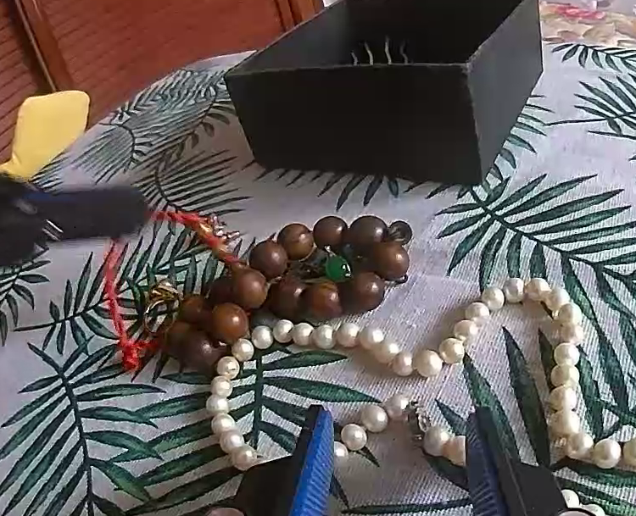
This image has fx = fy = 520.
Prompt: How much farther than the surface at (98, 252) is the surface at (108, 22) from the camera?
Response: 65.7 cm

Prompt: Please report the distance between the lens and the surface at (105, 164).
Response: 37.5 cm

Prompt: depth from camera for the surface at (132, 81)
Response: 101.6 cm

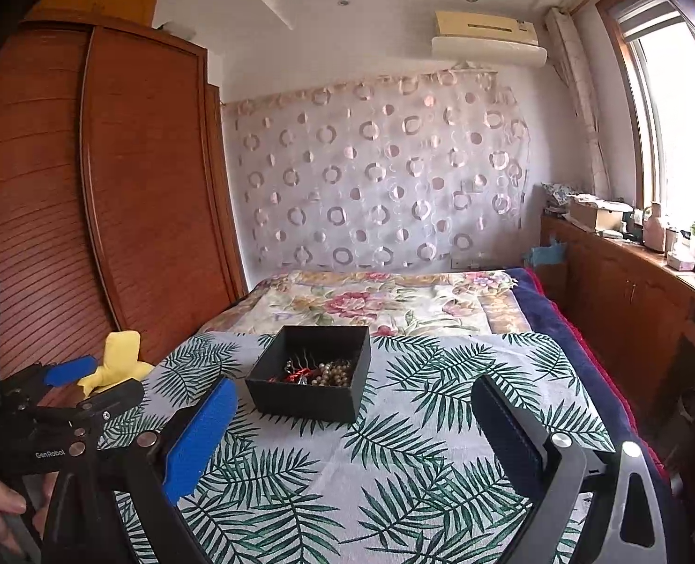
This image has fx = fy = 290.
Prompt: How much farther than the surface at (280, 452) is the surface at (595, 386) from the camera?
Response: 26.4 cm

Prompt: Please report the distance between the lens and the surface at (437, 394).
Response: 32.0 cm

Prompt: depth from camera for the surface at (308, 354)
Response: 41.1 cm

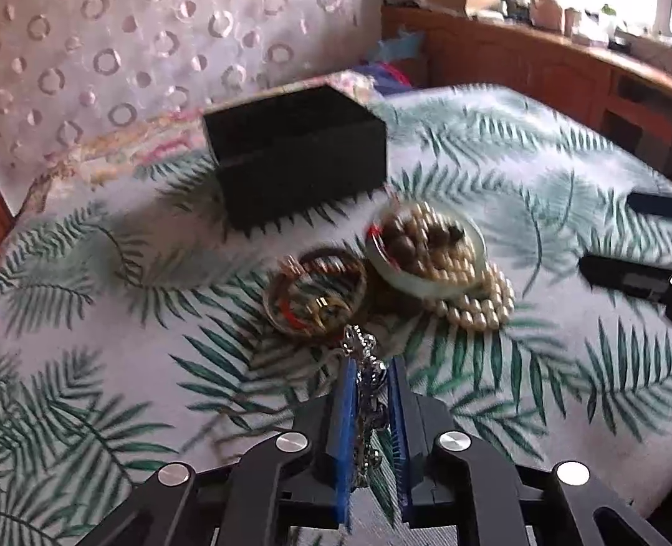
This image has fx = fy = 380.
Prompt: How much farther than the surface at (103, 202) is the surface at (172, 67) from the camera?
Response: 135.1 cm

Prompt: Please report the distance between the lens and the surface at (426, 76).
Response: 180.9 cm

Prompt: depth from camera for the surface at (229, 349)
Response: 20.4 cm

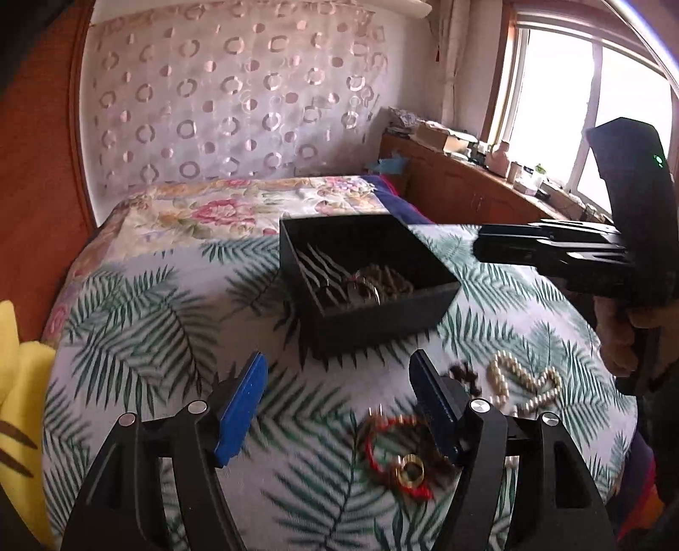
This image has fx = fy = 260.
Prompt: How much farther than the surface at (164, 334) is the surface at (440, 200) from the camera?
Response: 141.0 cm

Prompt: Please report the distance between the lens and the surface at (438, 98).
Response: 161.2 cm

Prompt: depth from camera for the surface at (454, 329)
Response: 24.1 cm

